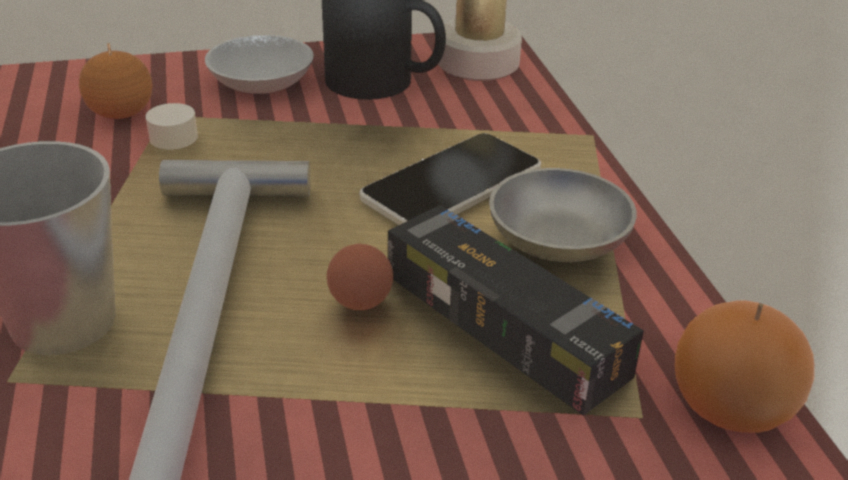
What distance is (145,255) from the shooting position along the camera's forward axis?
66.7cm

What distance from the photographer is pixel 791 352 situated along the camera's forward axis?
505 mm

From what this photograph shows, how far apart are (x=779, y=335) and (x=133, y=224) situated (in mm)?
447

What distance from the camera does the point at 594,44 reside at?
3100 mm

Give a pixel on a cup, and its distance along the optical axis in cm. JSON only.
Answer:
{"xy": [55, 249], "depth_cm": 53.1}

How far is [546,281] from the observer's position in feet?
1.928

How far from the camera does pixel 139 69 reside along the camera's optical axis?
0.805 m

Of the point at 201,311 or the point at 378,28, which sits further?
the point at 378,28

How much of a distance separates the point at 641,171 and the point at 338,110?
1731mm

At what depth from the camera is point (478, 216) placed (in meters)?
0.714

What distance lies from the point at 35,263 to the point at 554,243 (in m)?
0.343

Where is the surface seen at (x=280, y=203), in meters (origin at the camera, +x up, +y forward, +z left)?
(0.028, 0.723, 0.108)

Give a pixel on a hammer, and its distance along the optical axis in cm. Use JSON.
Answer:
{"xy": [204, 295], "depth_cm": 59.2}

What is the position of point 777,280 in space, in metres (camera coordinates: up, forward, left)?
(-0.089, 2.093, -0.773)

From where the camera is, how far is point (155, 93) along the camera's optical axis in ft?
2.846

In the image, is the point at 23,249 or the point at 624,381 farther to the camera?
the point at 624,381

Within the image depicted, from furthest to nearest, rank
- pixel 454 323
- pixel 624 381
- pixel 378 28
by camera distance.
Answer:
pixel 378 28
pixel 454 323
pixel 624 381

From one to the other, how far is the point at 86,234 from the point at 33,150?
8.0 cm

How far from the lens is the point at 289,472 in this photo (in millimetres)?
512
